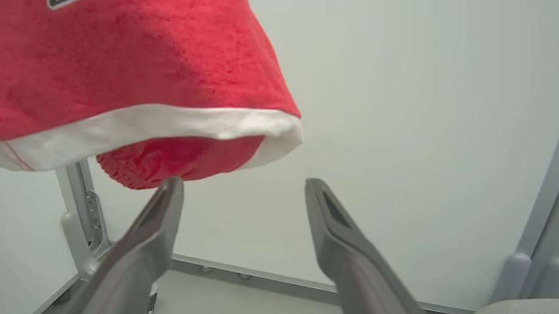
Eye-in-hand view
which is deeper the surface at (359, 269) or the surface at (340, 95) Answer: The surface at (340, 95).
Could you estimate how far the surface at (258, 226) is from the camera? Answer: 70.6 centimeters.
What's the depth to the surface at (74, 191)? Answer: 71.4 centimeters.
